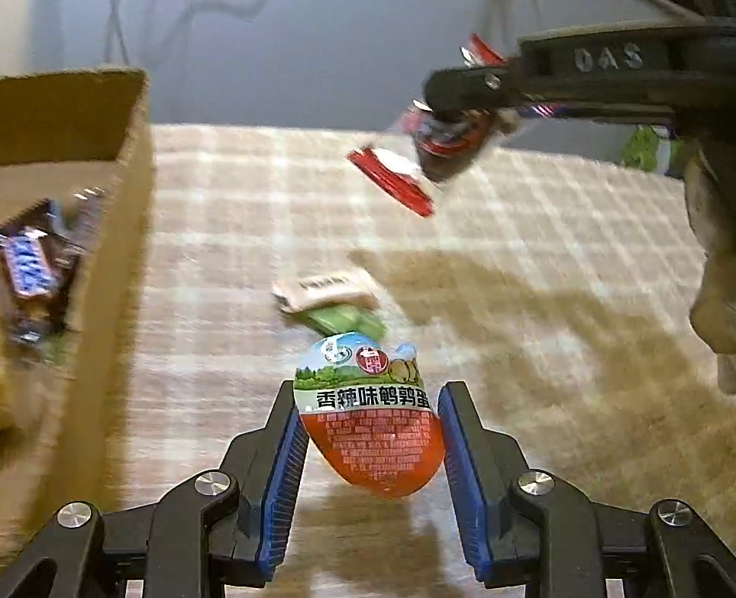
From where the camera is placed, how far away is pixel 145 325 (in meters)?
0.194

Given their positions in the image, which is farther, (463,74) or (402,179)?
(402,179)

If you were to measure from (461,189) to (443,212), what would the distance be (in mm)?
38

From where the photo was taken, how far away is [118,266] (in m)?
0.175

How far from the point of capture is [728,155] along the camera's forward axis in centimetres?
11.7

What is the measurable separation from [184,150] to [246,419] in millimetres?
195

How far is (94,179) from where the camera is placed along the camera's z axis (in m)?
0.244

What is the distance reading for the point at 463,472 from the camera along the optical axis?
9.0 centimetres

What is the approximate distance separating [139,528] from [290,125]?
2.508ft

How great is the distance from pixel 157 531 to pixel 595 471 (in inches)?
7.44

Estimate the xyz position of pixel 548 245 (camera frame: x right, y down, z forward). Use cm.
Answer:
(12.0, -3.5, 29.7)

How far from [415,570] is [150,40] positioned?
2.441 feet

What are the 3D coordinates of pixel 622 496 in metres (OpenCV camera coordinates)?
(0.116, 0.092, 0.180)

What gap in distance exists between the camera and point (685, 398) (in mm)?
227

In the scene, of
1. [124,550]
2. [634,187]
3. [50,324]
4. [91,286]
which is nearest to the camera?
[124,550]

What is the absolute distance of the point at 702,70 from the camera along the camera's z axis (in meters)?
0.088

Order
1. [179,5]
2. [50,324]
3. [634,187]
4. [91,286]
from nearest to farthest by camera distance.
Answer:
[91,286], [50,324], [634,187], [179,5]

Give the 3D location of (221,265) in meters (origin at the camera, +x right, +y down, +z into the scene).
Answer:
(-0.073, -0.016, 0.228)

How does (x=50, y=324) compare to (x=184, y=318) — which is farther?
(x=184, y=318)

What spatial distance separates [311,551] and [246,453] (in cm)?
7.8

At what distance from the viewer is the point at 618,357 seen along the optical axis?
0.240m

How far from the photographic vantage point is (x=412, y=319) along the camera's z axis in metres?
0.231
